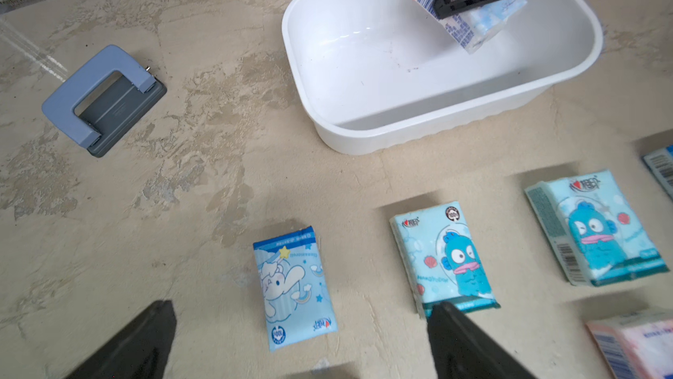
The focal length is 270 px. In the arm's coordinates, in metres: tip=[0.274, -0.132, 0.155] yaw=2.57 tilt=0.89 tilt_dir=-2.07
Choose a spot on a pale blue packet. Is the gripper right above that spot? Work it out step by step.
Pale blue packet: pixel (294, 291)
Going straight down, the gripper lands at: (318, 301)
Offset right in the picture ≈ -0.018 m
Offset up in the picture ≈ 0.005 m
Picture right, in the arm's axes = (cos(yaw), sin(yaw)) = (cos(2.57), sin(2.57)) = (-0.841, 0.541)
Picture up, in the arm's axes = (-sin(yaw), cos(yaw)) = (-0.541, -0.841)
Move = offset right · picture right + offset up · picture up = -0.018 · (-0.841, 0.541) + 0.005 · (-0.541, -0.841) = (0.012, -0.014) m
New position = tip + move = (0.274, -0.132) + (0.012, -0.014) = (0.286, -0.146) m
Length of the move = √(0.012² + (-0.014)²) = 0.018 m
Lined up (within 0.02 m)? 0.018 < 0.02, so yes
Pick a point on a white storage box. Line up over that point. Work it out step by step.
White storage box: pixel (389, 132)
Going straight down, the gripper lands at: (318, 301)
Offset right in the picture ≈ 0.056 m
Offset up in the picture ≈ 0.106 m
Picture right, in the arm's axes = (cos(yaw), sin(yaw)) = (cos(2.57), sin(2.57)) = (-0.841, 0.541)
Picture up, in the arm's axes = (-sin(yaw), cos(yaw)) = (-0.541, -0.841)
Move = offset right · picture right + offset up · picture up = 0.056 · (-0.841, 0.541) + 0.106 · (-0.541, -0.841) = (-0.104, -0.059) m
New position = tip + move = (0.274, -0.132) + (-0.104, -0.059) = (0.170, -0.191) m
Length of the move = √((-0.104)² + (-0.059)²) = 0.120 m
Lined up to begin with (within 0.02 m)? 0.120 ≥ 0.02, so no
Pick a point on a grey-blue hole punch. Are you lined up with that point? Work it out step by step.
Grey-blue hole punch: pixel (105, 99)
Going straight down, the gripper lands at: (318, 301)
Offset right in the picture ≈ -0.236 m
Offset up in the picture ≈ 0.191 m
Picture right, in the arm's axes = (cos(yaw), sin(yaw)) = (cos(2.57), sin(2.57)) = (-0.841, 0.541)
Picture up, in the arm's axes = (-sin(yaw), cos(yaw)) = (-0.541, -0.841)
Move = offset right · picture right + offset up · picture up = -0.236 · (-0.841, 0.541) + 0.191 · (-0.541, -0.841) = (0.095, -0.288) m
New position = tip + move = (0.274, -0.132) + (0.095, -0.288) = (0.369, -0.420) m
Length of the move = √(0.095² + (-0.288)²) = 0.303 m
Lined up (within 0.02 m)? 0.303 ≥ 0.02, so no
